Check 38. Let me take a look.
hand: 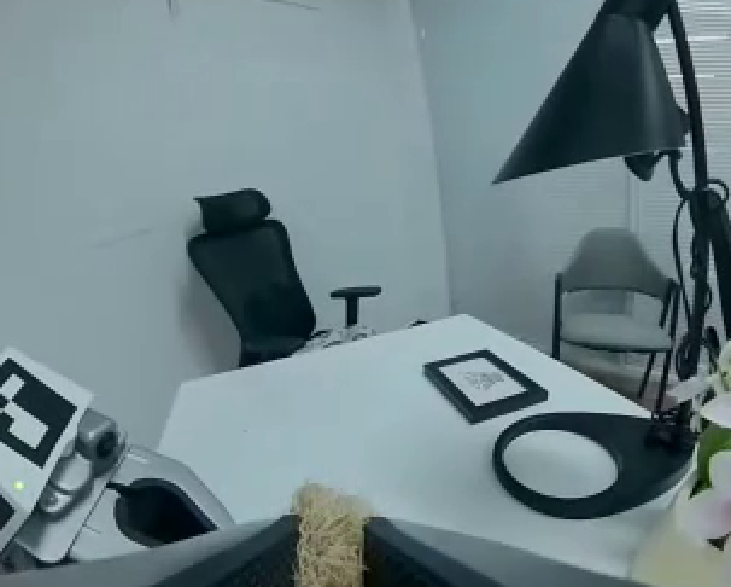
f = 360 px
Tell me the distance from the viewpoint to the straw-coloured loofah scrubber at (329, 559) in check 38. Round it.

9 cm.

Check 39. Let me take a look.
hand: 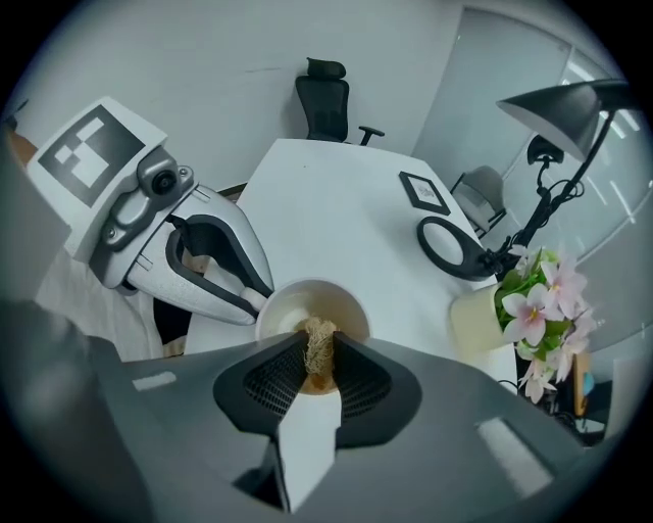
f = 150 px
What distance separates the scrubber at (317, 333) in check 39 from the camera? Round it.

10 cm.

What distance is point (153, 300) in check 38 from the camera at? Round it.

139 cm.

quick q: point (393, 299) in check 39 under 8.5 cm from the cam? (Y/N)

N.

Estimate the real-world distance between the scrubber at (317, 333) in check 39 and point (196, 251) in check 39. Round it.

13 cm.

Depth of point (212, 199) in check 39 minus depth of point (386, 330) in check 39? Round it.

-8 cm.

